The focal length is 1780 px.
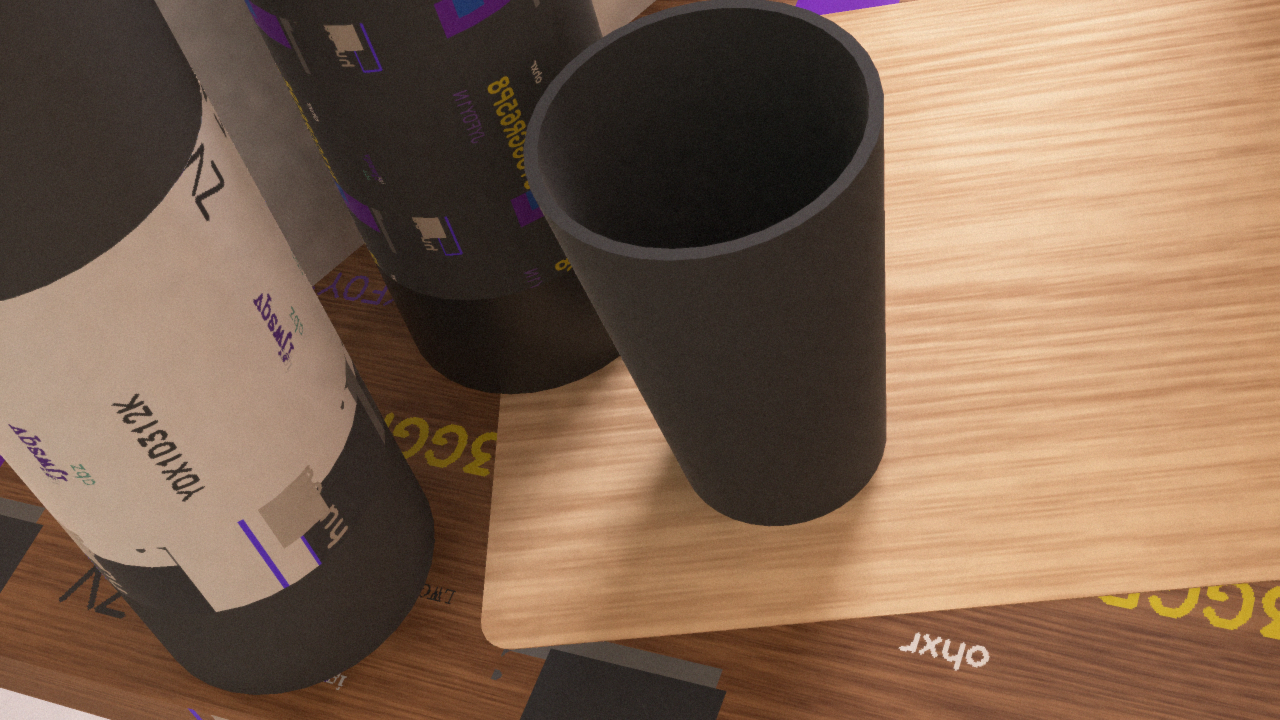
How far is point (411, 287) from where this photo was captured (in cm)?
45.5

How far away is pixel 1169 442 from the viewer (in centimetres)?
42.7

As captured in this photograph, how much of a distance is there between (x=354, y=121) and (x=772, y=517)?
137 mm

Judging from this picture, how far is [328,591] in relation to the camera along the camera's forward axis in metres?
0.42

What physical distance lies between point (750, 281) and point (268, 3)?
124 millimetres

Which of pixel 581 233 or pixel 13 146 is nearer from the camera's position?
pixel 13 146

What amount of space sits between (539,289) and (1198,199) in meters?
0.18

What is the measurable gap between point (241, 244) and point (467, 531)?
0.13m

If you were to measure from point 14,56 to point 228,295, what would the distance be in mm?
72

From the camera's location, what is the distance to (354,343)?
50.5 cm

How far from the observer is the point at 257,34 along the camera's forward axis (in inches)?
18.32

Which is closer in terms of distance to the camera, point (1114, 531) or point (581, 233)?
point (581, 233)

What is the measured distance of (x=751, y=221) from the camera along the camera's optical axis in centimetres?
43.0

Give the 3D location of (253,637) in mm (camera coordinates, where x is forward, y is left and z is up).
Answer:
(416, 91, -65)

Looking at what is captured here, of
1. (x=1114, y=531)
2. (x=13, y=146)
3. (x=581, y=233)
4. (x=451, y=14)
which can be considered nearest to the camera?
(x=13, y=146)

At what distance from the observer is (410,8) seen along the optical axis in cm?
37.6

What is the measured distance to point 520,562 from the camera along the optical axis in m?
0.45

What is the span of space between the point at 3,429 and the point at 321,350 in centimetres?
6.9

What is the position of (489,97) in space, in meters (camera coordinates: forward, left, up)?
(0.400, 0.034, 0.059)

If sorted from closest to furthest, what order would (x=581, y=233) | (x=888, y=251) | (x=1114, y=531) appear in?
(x=581, y=233)
(x=1114, y=531)
(x=888, y=251)

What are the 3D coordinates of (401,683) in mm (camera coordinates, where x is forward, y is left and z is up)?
(431, 58, -79)

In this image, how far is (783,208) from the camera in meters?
0.42

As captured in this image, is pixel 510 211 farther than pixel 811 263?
Yes
